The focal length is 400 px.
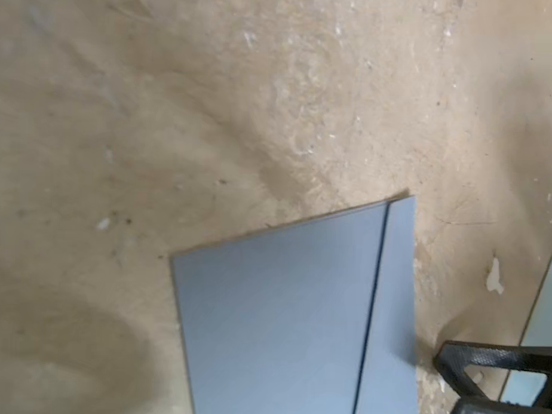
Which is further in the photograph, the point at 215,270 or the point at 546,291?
the point at 546,291

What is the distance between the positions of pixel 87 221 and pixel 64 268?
0.011 m

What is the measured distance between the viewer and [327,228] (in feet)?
0.475

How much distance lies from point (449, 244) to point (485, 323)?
7.4 centimetres

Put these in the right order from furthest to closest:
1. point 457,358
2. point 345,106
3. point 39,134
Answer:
point 457,358 → point 345,106 → point 39,134

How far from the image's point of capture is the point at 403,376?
180 mm

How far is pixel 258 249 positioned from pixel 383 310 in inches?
2.85

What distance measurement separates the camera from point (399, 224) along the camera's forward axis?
0.172 metres

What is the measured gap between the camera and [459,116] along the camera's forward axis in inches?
7.86

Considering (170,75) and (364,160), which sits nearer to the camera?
(170,75)

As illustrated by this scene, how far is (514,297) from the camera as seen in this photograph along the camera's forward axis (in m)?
0.263

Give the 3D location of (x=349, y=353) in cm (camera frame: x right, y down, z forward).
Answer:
(3.0, 5.5, 15.5)

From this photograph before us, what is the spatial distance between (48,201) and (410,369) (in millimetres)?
163

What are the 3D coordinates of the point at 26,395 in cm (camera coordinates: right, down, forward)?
(-5.2, 3.8, 9.3)

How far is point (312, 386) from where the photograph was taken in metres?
0.143

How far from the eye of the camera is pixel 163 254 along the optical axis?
0.358 feet

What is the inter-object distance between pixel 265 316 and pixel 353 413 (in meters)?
0.065

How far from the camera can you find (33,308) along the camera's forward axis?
9.3 centimetres

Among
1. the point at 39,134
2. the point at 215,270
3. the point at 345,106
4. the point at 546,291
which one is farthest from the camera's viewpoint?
the point at 546,291

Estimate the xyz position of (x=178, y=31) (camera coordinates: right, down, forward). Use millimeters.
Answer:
(-23, -41, 110)

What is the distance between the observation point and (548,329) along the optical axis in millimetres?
313

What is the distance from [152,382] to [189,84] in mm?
73

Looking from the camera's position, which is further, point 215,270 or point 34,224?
point 215,270
